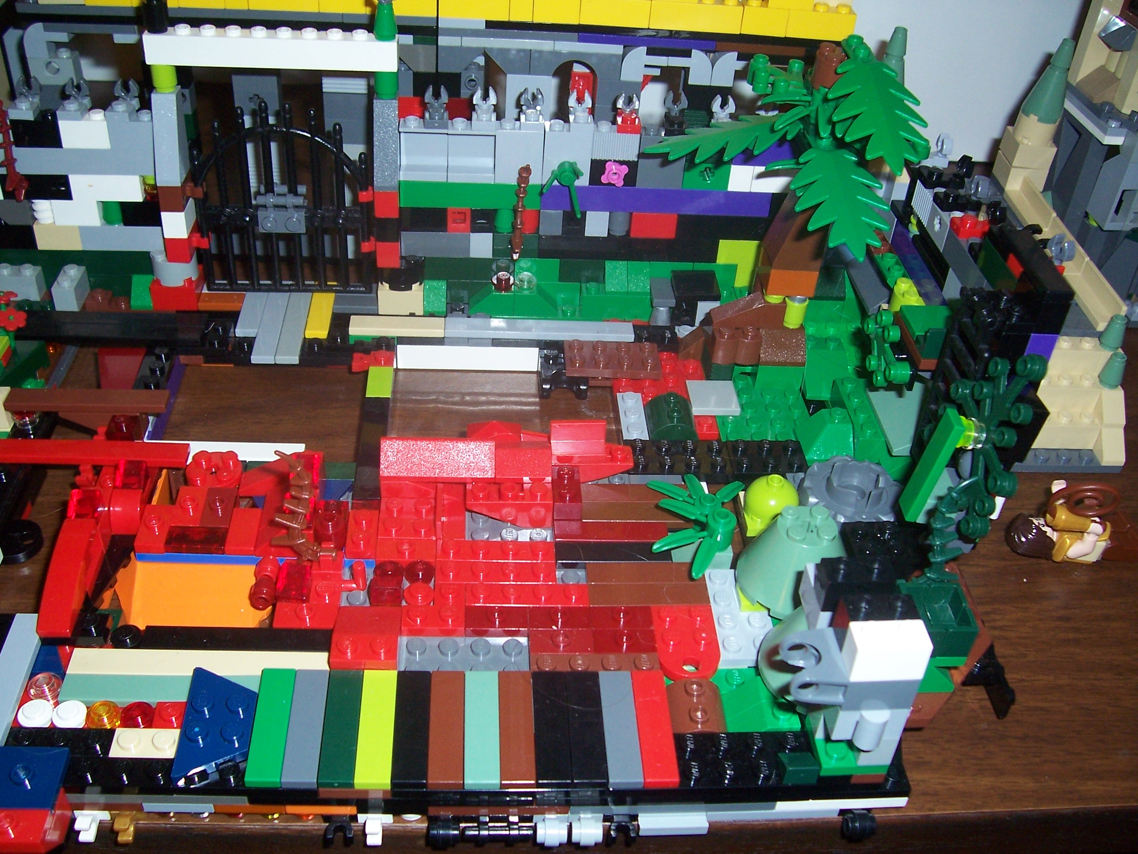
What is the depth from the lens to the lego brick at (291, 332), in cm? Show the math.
Opposite edges: (301, 292), (285, 364)
Actual span across the view: about 2.5 cm
Apparent span = sqrt((301 - 285)^2 + (364 - 292)^2) = 74 px
Focal length: about 1120 px
Distance = focal length * actual span / apparent span = 1120 * 2.5 / 74 = 37.8 cm
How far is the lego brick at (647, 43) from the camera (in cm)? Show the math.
Opposite edges: (577, 37), (716, 44)
Actual span across the view: about 4.8 cm
Apparent span = sqrt((716 - 577)^2 + (44 - 37)^2) = 139 px
Distance = focal length * actual span / apparent span = 1120 * 4.8 / 139 = 38.7 cm
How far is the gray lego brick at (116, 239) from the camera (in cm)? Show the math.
Opposite edges: (80, 237), (163, 238)
Actual span across the view: about 3.0 cm
Apparent span = sqrt((163 - 80)^2 + (238 - 237)^2) = 83 px
Distance = focal length * actual span / apparent span = 1120 * 3.0 / 83 = 40.5 cm
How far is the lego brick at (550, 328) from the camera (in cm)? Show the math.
Opposite edges: (444, 327), (633, 333)
Actual span across the view: about 6.5 cm
Apparent span = sqrt((633 - 444)^2 + (333 - 327)^2) = 189 px
Distance = focal length * actual span / apparent span = 1120 * 6.5 / 189 = 38.5 cm
